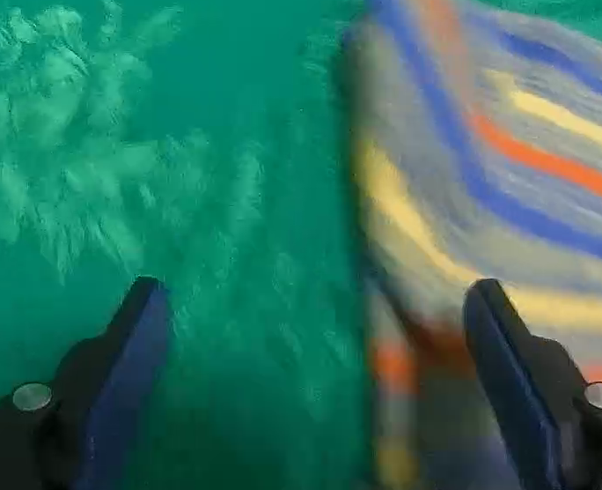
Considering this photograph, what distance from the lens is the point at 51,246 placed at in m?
0.140

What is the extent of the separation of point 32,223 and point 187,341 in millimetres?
54

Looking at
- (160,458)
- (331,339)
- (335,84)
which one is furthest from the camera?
(335,84)

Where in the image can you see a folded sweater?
(542, 197)

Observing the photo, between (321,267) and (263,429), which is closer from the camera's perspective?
(263,429)

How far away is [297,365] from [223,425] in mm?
27

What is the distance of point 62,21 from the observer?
0.524 feet

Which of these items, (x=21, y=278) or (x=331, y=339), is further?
(x=331, y=339)

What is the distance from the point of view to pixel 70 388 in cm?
8.2

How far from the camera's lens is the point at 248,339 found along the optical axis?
0.152 meters

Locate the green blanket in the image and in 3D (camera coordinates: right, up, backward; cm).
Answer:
[13,2], at (-10.1, 7.9, -15.5)

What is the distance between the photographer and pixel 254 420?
145mm

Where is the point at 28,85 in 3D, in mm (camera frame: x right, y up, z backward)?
(-86, 46, -150)

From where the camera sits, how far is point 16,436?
0.233 ft

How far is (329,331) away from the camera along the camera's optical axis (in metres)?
0.159

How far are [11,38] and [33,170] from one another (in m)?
0.049

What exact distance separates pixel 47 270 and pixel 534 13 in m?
0.251

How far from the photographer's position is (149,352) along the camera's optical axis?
0.346 feet

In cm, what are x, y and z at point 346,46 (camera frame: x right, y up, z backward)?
(1.7, 7.4, -19.5)
